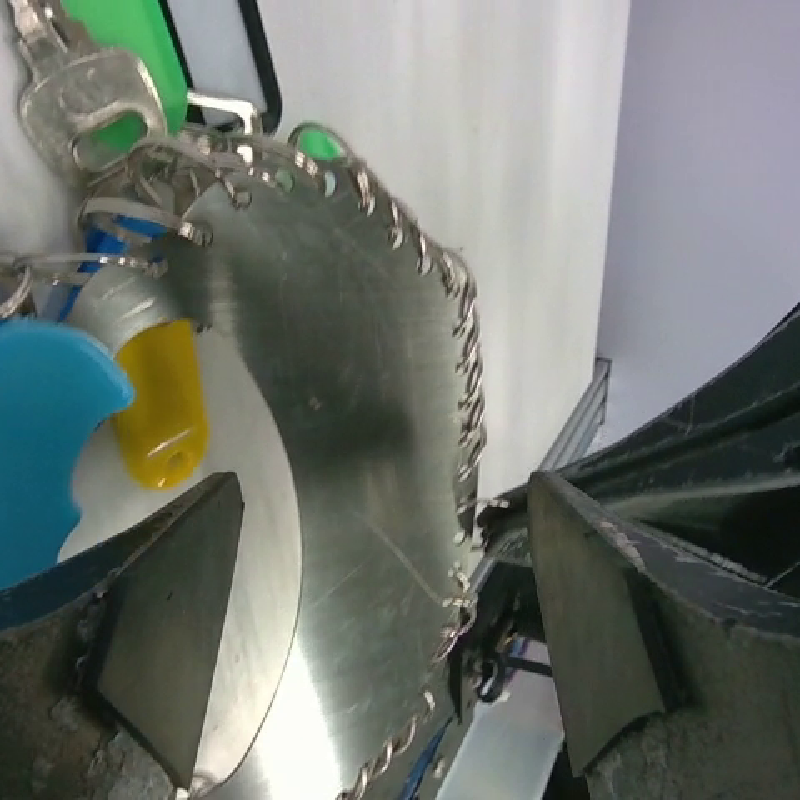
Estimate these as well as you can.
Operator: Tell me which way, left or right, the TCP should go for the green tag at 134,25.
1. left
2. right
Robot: 1.
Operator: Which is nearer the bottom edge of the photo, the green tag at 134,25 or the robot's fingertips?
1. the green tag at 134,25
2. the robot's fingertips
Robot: 2.
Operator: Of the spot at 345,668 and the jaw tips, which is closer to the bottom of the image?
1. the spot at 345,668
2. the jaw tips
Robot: 1.
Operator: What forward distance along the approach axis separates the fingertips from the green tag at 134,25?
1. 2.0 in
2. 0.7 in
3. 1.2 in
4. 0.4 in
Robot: 1.
